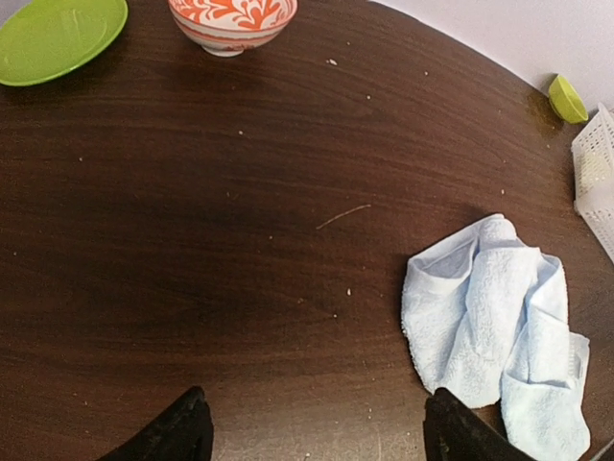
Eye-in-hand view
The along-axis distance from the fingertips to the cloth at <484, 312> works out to 13.1 centimetres.
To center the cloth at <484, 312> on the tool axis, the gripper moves 13.9 centimetres to the right and 6.7 centimetres down.
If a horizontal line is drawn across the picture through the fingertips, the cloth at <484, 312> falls above it.
